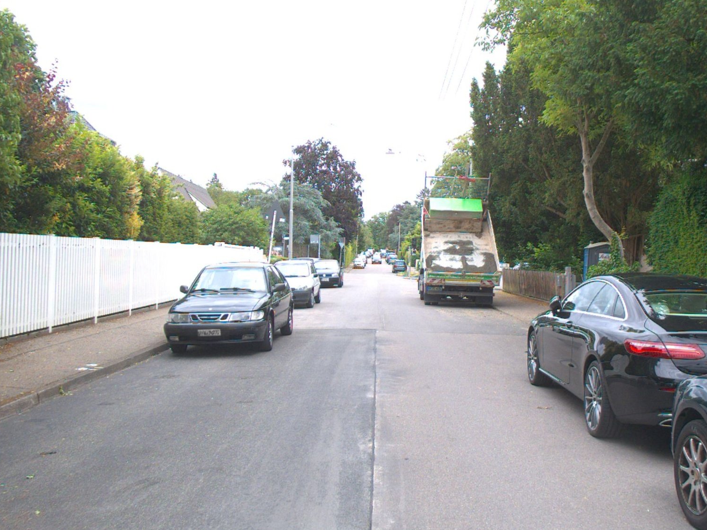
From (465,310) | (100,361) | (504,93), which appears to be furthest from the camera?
(504,93)

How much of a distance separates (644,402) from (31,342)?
10.0m

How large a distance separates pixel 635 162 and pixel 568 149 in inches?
169

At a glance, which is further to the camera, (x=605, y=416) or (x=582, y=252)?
(x=582, y=252)

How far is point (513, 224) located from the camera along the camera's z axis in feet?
106

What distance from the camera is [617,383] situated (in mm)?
6277

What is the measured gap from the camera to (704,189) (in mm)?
13282

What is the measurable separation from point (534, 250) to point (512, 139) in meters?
7.93

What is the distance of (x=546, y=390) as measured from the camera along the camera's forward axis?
9210 mm

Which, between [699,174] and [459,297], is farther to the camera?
[459,297]

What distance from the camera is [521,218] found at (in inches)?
1100

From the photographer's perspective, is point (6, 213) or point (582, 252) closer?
point (6, 213)

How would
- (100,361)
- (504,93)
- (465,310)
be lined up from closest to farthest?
(100,361), (465,310), (504,93)

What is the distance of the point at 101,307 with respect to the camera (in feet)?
51.9

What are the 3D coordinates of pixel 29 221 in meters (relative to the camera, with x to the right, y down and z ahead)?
(-5.50, -0.71, 13.25)

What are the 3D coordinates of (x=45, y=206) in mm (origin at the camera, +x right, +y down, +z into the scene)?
(-5256, -957, 13279)

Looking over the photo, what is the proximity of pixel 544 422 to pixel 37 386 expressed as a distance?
18.8 ft

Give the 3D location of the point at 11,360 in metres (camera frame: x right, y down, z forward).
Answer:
(-4.70, 1.25, 10.77)

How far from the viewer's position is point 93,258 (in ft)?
50.4

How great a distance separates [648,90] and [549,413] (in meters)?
5.18

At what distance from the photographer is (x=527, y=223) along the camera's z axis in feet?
91.6

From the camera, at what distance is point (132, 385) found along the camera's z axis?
31.7 ft

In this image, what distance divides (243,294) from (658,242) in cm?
832
